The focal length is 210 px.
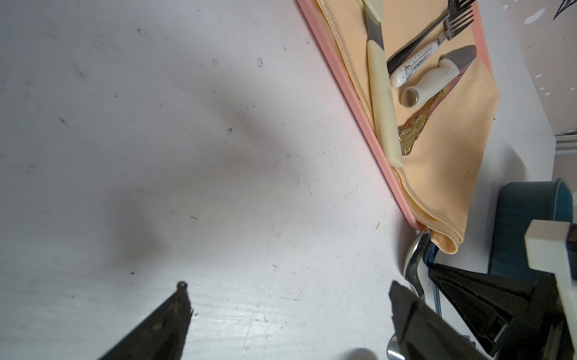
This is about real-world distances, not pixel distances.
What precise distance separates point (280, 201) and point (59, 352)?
0.406ft

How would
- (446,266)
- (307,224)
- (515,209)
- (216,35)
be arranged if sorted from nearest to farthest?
(216,35) < (307,224) < (446,266) < (515,209)

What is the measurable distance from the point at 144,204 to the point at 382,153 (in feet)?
0.572

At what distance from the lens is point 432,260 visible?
0.241 metres

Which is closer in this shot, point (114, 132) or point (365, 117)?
point (114, 132)

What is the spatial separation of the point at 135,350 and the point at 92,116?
94 mm

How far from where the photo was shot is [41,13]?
0.089m

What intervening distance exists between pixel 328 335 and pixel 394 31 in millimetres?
263

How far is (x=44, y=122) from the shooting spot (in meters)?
0.090

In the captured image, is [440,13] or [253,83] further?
[440,13]

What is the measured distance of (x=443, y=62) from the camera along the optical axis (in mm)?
236

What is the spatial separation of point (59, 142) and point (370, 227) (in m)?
0.214

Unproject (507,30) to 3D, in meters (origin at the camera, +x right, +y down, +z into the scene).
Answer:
(0.390, -0.251, 0.368)

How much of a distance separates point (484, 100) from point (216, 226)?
371mm

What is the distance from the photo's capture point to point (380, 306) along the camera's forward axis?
0.210 meters

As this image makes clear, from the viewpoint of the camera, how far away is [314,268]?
167 millimetres

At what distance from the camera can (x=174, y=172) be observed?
11.6 cm

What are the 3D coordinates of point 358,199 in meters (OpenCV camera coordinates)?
(0.063, 0.016, 0.190)

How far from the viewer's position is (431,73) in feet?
0.707

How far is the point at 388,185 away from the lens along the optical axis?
0.689 feet

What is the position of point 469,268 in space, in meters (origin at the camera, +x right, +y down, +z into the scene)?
(0.271, 0.125, 0.316)

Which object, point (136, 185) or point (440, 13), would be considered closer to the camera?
point (136, 185)

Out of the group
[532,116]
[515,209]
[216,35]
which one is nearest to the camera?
[216,35]
